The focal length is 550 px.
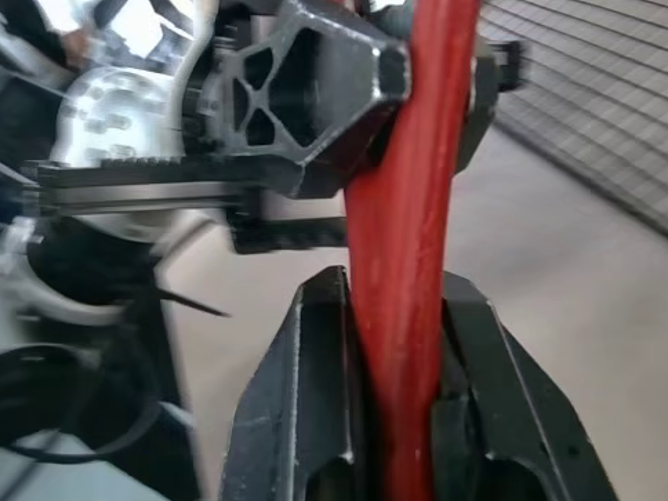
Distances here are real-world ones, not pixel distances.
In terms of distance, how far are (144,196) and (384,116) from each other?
0.074 metres

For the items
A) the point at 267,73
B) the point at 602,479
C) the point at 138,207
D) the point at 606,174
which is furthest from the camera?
the point at 606,174

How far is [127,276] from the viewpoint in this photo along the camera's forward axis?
0.260 metres

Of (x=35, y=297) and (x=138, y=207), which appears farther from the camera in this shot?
(x=35, y=297)

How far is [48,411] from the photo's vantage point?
0.284 meters

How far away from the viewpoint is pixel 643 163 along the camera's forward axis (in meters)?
0.242

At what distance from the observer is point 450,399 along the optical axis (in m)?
0.063

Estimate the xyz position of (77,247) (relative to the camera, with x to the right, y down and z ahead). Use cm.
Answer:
(-11.5, -0.1, 24.0)

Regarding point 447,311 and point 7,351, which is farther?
point 7,351

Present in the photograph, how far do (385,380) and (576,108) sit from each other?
0.261 m

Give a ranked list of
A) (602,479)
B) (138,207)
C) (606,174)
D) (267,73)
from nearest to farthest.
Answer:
(602,479) → (267,73) → (138,207) → (606,174)

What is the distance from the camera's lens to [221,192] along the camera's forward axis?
0.400ft

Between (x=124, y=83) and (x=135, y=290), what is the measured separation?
10.9 centimetres

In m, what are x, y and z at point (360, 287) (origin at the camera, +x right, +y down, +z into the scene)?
(0.003, 0.005, 0.069)

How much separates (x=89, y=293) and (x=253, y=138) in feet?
0.632

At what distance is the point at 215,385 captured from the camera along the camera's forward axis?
284 mm

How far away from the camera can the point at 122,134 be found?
0.207 metres

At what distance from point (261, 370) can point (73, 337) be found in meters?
0.236

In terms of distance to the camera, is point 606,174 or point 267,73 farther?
point 606,174

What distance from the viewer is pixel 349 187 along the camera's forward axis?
0.074 metres

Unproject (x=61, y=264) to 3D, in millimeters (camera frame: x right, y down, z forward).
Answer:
(-124, 6, 244)

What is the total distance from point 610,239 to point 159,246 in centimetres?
20.3

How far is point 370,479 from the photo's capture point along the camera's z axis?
0.212 ft
